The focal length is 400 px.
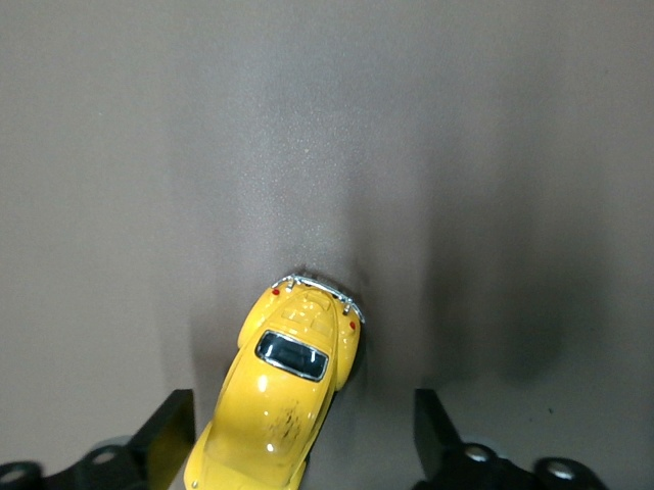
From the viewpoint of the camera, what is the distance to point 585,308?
0.158 metres

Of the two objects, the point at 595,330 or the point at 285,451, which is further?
the point at 595,330

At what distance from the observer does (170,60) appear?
0.528 ft

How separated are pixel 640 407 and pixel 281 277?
0.513ft

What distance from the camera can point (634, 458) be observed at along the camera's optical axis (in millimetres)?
163

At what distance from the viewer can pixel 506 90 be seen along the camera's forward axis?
0.150 m

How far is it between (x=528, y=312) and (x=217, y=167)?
141 millimetres

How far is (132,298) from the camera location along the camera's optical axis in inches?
6.89

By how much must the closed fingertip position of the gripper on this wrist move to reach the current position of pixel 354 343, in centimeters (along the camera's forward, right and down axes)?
(-1.5, 1.9, -2.7)

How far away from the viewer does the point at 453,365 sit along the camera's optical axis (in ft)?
0.545

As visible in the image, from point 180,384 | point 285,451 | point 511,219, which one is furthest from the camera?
point 180,384

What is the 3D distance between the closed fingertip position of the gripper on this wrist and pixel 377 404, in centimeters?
3.2

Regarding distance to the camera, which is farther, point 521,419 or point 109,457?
point 521,419

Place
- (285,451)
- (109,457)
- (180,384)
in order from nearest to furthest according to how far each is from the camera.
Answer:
(109,457) → (285,451) → (180,384)

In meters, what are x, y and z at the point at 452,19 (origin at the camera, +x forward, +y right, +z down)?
(0.149, 0.046, -0.087)

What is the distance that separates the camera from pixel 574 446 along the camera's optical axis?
0.542 feet

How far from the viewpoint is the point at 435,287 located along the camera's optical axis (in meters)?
0.163

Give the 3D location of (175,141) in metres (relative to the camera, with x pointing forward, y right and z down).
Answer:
(0.165, -0.065, -0.045)

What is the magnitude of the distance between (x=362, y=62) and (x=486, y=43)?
0.048 m

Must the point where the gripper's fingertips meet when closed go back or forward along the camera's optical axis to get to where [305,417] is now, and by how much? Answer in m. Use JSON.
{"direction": "back", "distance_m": 0.030}

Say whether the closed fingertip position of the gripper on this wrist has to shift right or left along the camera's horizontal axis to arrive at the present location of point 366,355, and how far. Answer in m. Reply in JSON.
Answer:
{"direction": "right", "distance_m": 0.026}

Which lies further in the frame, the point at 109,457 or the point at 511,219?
the point at 511,219

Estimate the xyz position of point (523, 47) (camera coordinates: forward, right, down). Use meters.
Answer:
(0.148, 0.073, -0.076)

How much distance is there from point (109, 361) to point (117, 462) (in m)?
0.088

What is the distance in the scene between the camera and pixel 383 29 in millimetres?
152

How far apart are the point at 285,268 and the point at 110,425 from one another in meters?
0.113

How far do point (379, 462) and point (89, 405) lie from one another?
13.7 cm
